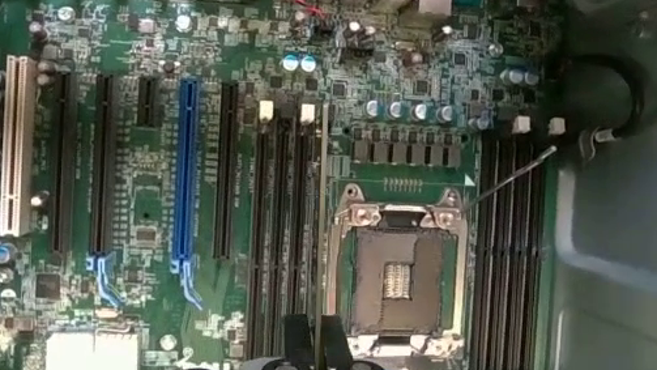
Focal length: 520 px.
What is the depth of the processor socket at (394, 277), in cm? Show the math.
Actual span ≈ 7.2 cm
Edges: (391, 336), (398, 203)
Span in pixels = √((398 - 391)² + (336 - 203)²) = 133 px
Depth = focal length · actual span / span in pixels = 520 · 7.2 / 133 = 28.2 cm
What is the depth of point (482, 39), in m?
0.283
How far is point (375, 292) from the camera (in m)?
0.277
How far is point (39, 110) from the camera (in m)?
0.257
